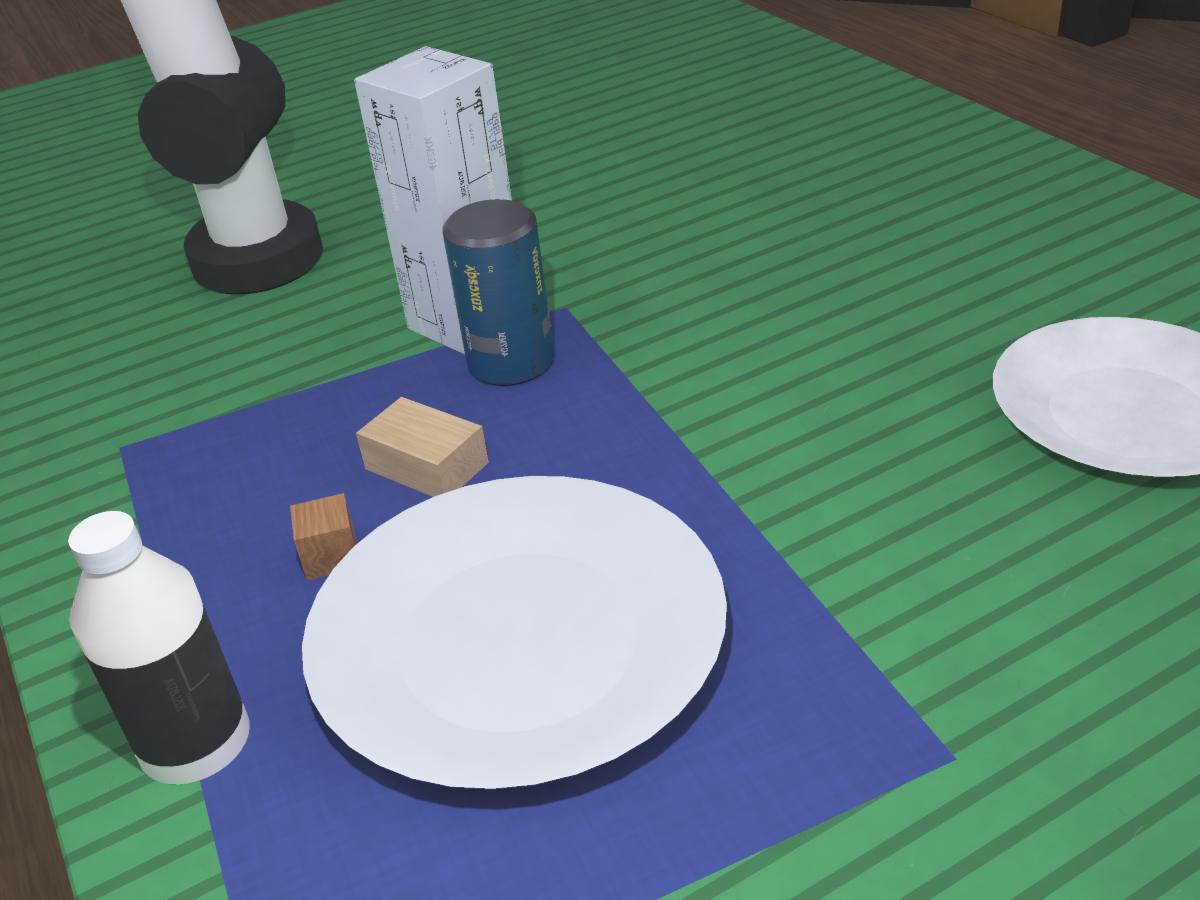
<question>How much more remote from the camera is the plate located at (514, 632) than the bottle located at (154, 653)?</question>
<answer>approximately 4.6 inches</answer>
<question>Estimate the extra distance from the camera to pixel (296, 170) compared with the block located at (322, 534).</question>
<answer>approximately 19.2 inches</answer>
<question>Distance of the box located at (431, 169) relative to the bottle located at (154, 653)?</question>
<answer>approximately 15.8 inches</answer>
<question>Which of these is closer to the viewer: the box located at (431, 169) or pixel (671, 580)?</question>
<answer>pixel (671, 580)</answer>
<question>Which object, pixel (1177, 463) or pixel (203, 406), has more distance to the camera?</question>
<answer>pixel (203, 406)</answer>
